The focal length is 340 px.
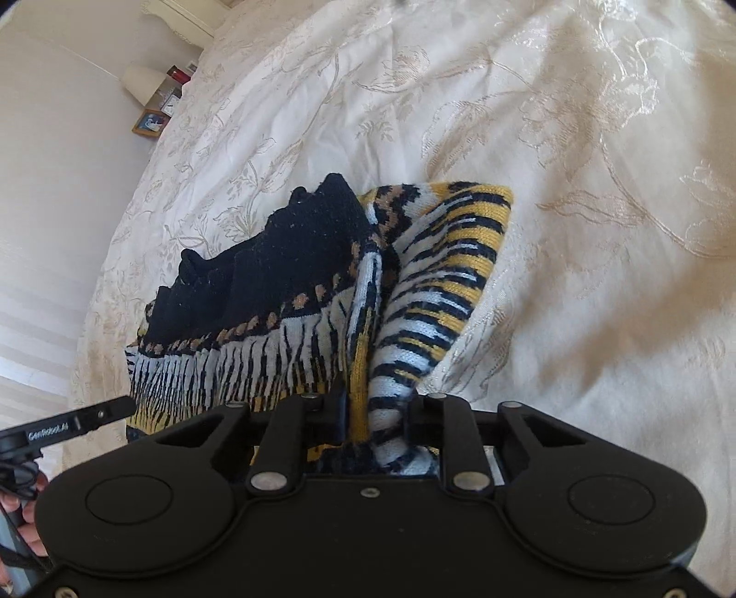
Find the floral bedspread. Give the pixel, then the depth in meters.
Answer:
(574, 183), 0.136 meters

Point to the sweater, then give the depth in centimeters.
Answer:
[285,275], 23.2 centimeters

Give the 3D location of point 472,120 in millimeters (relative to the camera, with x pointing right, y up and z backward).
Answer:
(62, 112, -184)

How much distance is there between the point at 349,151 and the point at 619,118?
18.7 centimetres

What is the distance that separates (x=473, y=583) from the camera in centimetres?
3.4

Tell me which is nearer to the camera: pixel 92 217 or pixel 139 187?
pixel 139 187

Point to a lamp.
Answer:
[142,83]

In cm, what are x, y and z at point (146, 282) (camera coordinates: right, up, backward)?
(-33.3, 3.1, -43.0)

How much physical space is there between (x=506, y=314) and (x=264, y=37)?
3.040ft

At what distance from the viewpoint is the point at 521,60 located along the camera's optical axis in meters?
0.17

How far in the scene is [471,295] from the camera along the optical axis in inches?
5.01

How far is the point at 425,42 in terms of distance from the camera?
0.764ft

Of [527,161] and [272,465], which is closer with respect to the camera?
[272,465]

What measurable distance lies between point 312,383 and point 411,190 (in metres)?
0.12

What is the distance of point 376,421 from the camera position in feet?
0.35

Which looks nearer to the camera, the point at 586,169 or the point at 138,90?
the point at 586,169

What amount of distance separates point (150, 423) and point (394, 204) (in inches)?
13.22

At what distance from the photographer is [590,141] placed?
133mm

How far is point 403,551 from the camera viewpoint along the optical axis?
0.04 m

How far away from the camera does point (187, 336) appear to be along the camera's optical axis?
0.30m
